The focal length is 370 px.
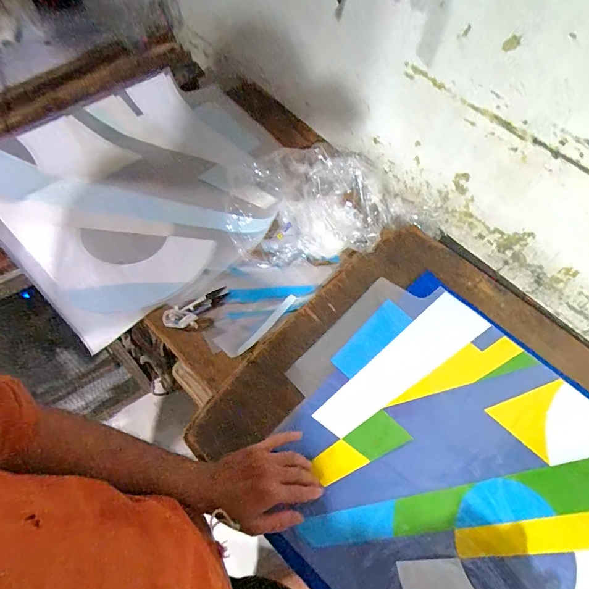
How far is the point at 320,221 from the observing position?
80.4 cm

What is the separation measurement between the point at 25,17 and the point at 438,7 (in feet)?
2.793

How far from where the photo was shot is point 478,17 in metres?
0.544

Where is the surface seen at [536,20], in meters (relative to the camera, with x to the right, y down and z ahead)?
(0.331, -0.375, 0.499)

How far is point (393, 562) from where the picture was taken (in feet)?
1.670

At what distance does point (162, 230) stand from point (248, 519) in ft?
1.777

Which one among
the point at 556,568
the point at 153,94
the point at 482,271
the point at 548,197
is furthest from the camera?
the point at 153,94

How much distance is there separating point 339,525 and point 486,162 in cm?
66.2

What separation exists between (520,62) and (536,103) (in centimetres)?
6.5

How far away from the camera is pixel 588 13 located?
0.460 metres

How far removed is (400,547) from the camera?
20.34 inches

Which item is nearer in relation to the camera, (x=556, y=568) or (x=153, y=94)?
(x=556, y=568)

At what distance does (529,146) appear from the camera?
0.602m

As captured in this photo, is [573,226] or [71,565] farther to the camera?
[573,226]

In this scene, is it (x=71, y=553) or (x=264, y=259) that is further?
(x=264, y=259)

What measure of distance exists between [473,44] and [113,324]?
76.0 centimetres

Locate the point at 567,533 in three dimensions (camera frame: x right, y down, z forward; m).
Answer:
(0.402, 0.352, 0.539)

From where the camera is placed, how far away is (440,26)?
0.589m

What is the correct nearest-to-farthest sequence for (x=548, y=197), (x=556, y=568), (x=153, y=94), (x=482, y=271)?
(x=556, y=568) < (x=548, y=197) < (x=482, y=271) < (x=153, y=94)

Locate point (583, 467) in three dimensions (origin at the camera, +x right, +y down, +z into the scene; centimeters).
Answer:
(46.3, 27.6, 58.5)

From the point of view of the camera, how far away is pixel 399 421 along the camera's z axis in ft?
1.951

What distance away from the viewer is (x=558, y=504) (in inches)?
21.94

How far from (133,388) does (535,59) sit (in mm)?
1360
